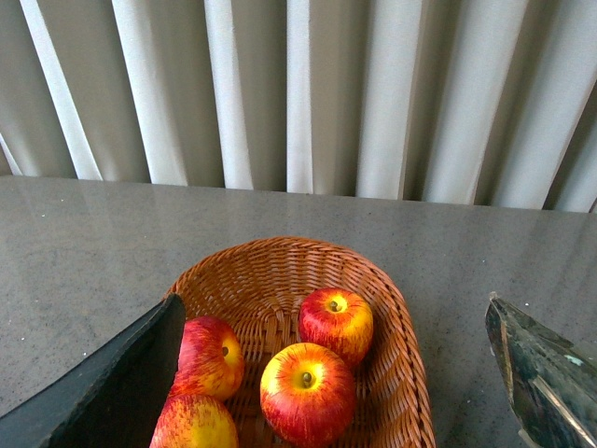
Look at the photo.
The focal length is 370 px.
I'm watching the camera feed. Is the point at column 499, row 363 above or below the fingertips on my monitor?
below

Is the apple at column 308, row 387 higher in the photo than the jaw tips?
no

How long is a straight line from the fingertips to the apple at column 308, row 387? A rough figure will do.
19 cm

